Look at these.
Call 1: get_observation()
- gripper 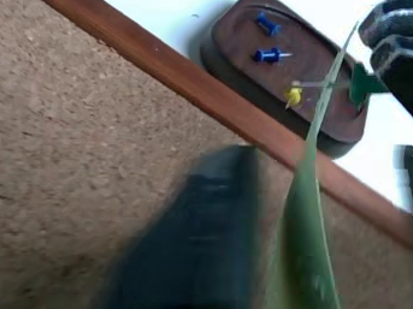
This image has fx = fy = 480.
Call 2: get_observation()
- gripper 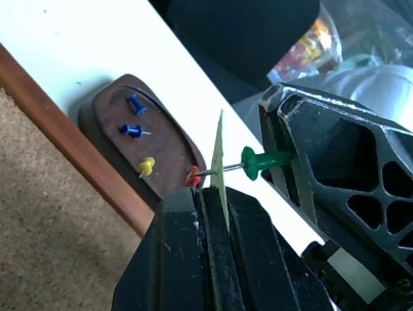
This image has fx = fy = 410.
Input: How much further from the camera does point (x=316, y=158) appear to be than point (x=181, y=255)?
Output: around 25 mm
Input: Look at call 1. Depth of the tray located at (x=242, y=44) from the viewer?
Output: around 232 mm
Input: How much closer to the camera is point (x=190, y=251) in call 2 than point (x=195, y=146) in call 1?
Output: 107 mm
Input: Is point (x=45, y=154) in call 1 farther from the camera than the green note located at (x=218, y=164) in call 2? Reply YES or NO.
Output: YES
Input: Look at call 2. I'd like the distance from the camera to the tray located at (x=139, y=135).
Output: around 250 mm
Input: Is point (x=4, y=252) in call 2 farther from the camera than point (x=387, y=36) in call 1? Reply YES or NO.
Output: YES
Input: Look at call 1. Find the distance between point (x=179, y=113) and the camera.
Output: around 178 mm
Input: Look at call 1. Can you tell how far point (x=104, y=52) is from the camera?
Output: around 179 mm
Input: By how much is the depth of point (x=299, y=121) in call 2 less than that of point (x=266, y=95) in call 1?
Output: 131 mm
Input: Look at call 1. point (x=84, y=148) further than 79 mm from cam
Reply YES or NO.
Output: YES
